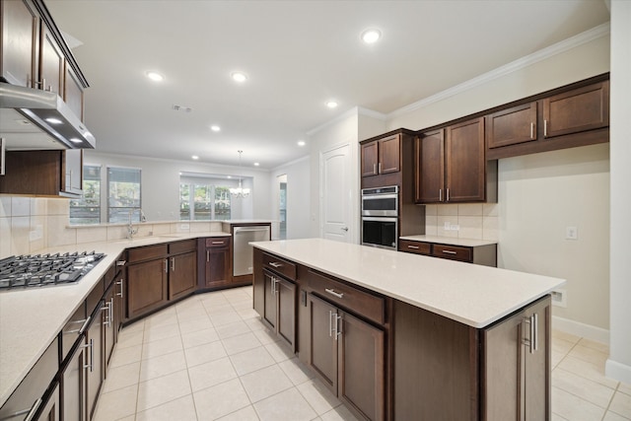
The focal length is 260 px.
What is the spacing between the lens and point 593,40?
2338 millimetres

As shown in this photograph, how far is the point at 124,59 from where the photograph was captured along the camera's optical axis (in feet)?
8.81

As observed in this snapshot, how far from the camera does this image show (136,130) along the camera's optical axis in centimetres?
502

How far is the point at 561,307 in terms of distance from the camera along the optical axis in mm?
2588

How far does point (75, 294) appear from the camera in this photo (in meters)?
1.22

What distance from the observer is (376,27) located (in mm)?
2230

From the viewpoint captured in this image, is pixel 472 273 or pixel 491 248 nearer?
pixel 472 273

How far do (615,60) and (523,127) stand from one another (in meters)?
0.74

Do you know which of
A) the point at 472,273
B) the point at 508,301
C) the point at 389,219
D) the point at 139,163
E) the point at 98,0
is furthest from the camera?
the point at 139,163

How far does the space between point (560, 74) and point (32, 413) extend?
4104 millimetres

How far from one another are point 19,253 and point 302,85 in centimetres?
312

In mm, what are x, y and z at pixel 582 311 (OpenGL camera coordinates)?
(2511, -947, -2465)

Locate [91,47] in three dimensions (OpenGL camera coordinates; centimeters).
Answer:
(-213, 154, -248)

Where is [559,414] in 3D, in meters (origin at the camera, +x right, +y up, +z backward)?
(1.46, -1.22, -1.57)

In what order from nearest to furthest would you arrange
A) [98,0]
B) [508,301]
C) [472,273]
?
[508,301] → [472,273] → [98,0]

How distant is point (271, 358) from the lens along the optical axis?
2.17 metres

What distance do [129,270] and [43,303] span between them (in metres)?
1.81

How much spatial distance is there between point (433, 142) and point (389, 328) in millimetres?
2780

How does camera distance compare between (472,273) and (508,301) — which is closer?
(508,301)

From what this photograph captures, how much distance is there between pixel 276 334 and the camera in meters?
2.37

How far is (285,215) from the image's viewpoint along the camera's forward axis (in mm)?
8867

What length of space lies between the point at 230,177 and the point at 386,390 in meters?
8.84

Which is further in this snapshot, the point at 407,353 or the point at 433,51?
the point at 433,51
